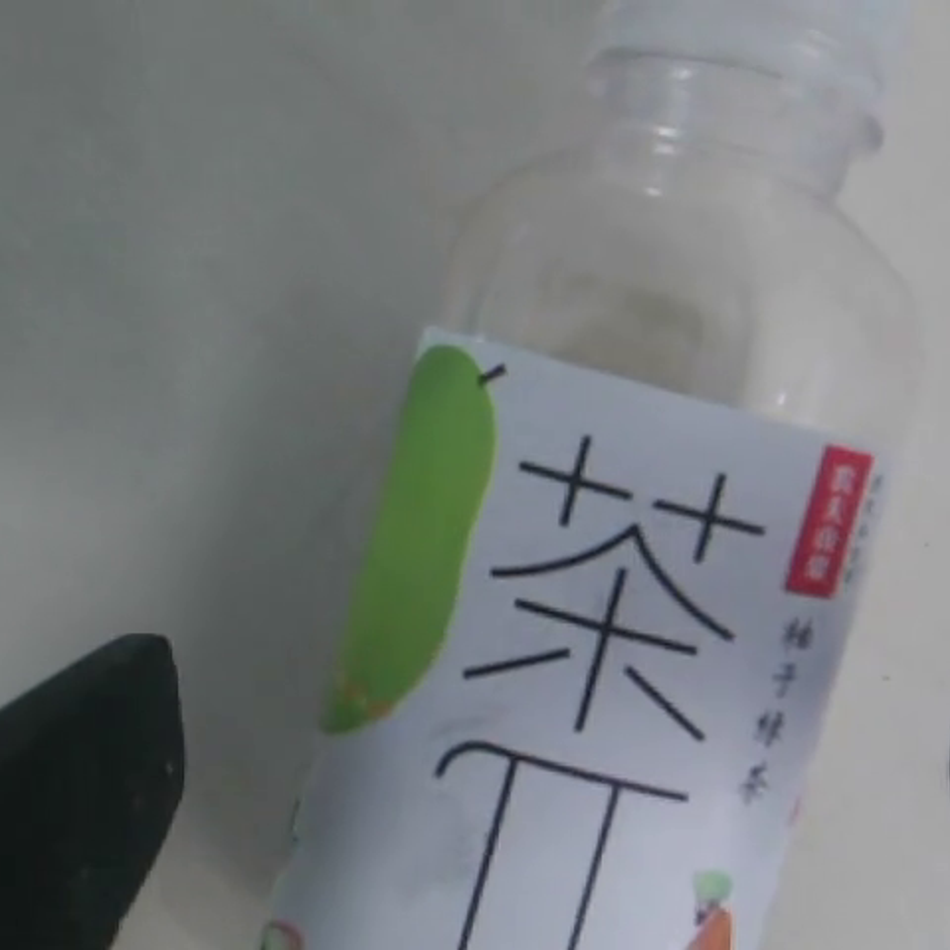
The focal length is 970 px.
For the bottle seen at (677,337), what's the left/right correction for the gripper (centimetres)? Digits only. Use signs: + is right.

1.3

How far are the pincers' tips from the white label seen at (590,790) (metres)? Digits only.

0.015

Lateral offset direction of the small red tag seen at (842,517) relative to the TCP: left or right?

right

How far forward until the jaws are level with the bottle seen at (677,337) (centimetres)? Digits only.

0.8

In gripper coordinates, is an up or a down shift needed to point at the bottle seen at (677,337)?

up

